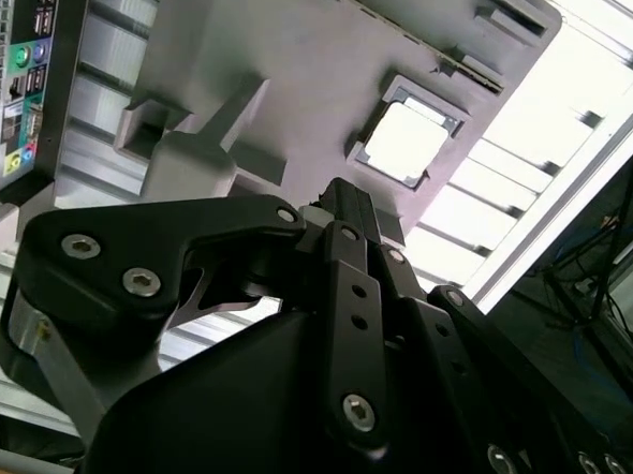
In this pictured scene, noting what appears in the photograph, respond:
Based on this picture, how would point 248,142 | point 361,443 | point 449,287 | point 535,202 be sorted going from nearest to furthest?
1. point 361,443
2. point 449,287
3. point 248,142
4. point 535,202

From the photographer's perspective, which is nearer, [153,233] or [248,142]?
[153,233]

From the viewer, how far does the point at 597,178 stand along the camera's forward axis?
1.000 feet

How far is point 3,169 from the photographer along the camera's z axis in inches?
10.23

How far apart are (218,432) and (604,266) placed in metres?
1.249

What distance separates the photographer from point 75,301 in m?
0.070

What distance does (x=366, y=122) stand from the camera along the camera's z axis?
28.3cm

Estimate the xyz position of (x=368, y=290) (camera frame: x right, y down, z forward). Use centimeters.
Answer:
(1.2, 1.2, 9.9)

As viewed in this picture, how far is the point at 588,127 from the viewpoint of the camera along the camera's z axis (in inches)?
11.27

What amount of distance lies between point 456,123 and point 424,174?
0.039 meters

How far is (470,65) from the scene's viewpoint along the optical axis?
9.44 inches

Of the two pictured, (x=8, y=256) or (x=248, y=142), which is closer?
(x=248, y=142)

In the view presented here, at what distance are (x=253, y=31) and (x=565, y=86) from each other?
20.3cm

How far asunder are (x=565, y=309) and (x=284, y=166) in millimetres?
1091

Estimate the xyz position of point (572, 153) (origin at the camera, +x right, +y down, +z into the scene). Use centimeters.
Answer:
(18.0, -5.9, 29.7)

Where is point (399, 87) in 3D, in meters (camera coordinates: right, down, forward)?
(0.051, -0.092, 0.259)

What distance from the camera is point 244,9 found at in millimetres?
249

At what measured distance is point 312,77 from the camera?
0.882 ft

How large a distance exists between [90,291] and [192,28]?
0.771 ft

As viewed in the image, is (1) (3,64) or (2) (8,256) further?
(2) (8,256)

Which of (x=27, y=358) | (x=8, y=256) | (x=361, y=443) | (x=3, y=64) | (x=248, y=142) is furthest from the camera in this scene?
(x=8, y=256)

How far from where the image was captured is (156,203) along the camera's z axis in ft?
0.317

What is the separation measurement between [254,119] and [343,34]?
0.078 meters
